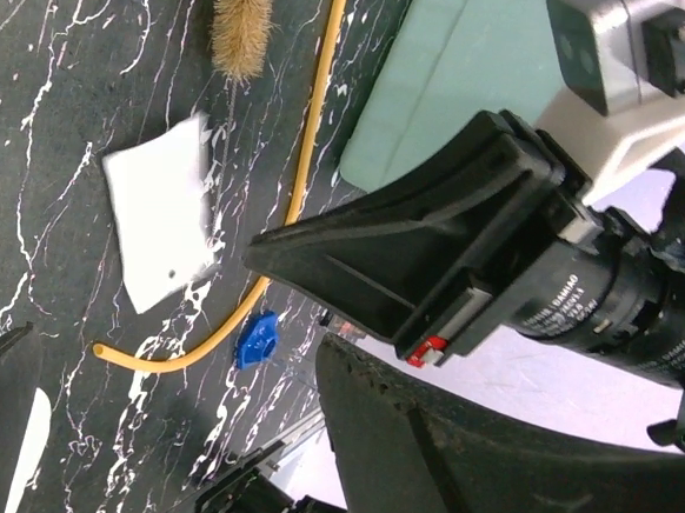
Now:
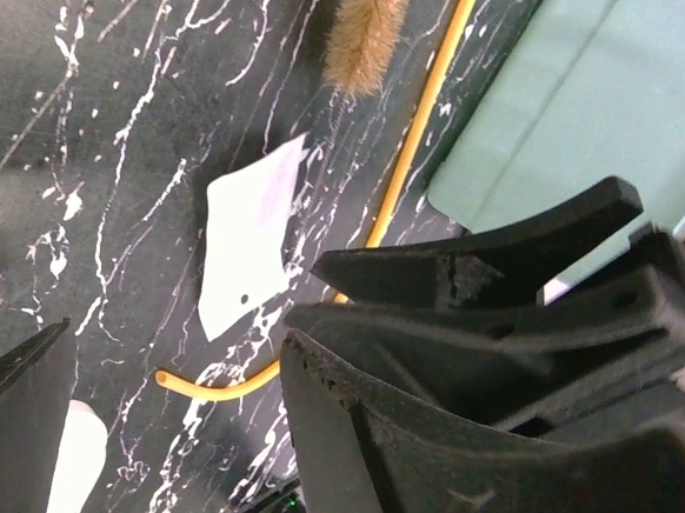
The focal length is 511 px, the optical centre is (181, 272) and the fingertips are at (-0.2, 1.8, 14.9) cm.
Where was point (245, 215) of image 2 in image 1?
[157, 192]
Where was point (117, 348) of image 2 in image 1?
[50, 322]
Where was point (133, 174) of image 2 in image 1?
[43, 157]
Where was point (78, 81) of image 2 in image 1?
out of view
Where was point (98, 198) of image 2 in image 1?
[12, 179]
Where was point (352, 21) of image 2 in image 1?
[228, 12]
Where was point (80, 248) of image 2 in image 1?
[1, 227]
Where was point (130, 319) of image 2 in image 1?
[59, 293]
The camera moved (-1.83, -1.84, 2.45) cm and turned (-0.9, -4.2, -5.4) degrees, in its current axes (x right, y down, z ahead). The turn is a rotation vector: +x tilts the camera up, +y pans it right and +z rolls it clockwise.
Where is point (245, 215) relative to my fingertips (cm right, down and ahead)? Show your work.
Match in image 1: (157, 192)
Lens distortion: small
Without the rotation = (157, 192) rotated by (0.9, 4.2, 5.4) degrees = (202, 184)
Shift in x = 202 − 245 = -43 px
Pixels from centre = 202 − 181 = 21 px
Depth = (focal length × move right − pixels from centre × move ahead) / shift = (511 × (-1.83) − 21 × 2.45) / (-43) = (-935.13 − 51.45) / (-43) = -986.58 / (-43) = 22.9 cm
Right of the camera = (x − centre x) × depth / focal length = (245 − 181) × 22.9 / 511 = 2.9 cm
Down from the camera = (y − centre y) × depth / focal length = (215 − 272) × 22.9 / 511 = -2.6 cm
From the fingertips = (right, down, depth) − fingertips = (2.9, -2.6, 22.9) − (-0.2, 1.8, 14.9) = (3.1, -4.4, 8.0) cm
Between the fingers? no
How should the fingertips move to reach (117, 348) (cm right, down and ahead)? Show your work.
Match in image 1: (50, 322)
Lens distortion: small
Without the rotation = (50, 322) rotated by (0.9, 4.2, 5.4) degrees = (86, 303)
Shift in y = 303 − 348 = -45 px
Pixels from centre = 303 − 272 = 31 px
Depth = (focal length × move down − pixels from centre × move ahead) / shift = (511 × (-1.84) − 31 × 2.45) / (-45) = (-940.24 − 75.95) / (-45) = -1016.19 / (-45) = 22.6 cm
Right of the camera = (x − centre x) × depth / focal length = (117 − 181) × 22.6 / 511 = -2.8 cm
Down from the camera = (y − centre y) × depth / focal length = (348 − 272) × 22.6 / 511 = 3.4 cm
From the fingertips = (right, down, depth) − fingertips = (-2.8, 3.4, 22.6) − (-0.2, 1.8, 14.9) = (-2.6, 1.6, 7.7) cm
Between the fingers? no
